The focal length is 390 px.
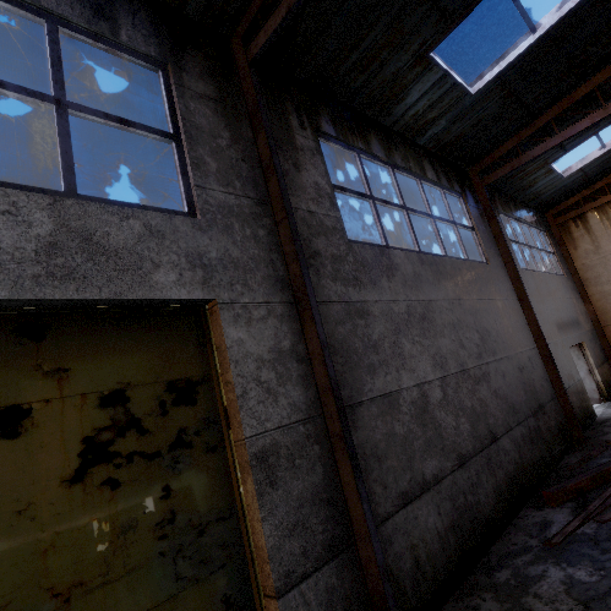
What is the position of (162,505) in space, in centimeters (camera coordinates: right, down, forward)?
(-114, 160, 332)

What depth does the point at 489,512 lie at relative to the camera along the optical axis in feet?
19.2

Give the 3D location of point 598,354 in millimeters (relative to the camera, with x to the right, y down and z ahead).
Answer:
(11202, 1866, 14084)

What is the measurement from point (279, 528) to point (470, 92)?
8784 millimetres

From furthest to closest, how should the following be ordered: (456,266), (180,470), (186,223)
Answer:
(456,266) → (186,223) → (180,470)

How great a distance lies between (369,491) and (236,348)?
88.5 inches

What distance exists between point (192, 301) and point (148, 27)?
3.42m

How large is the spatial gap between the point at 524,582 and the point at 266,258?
16.2ft

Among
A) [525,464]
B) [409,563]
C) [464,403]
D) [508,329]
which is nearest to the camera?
[409,563]

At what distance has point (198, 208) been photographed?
14.1 feet

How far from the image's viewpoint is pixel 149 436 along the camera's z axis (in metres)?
3.44

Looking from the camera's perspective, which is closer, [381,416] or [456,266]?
[381,416]

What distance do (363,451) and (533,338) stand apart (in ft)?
24.7

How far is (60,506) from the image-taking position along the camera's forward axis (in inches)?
115

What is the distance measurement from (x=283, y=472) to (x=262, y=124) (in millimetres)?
4222

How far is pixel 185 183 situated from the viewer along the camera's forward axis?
4.38 m

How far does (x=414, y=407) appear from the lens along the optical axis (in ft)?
18.2

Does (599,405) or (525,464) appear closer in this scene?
(525,464)

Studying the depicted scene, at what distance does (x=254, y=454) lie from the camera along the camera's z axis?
373cm

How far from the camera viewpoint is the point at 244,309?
4226 millimetres

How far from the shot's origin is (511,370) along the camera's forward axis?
8.22 metres

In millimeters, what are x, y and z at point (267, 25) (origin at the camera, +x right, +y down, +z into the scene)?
(-480, -3649, 5066)
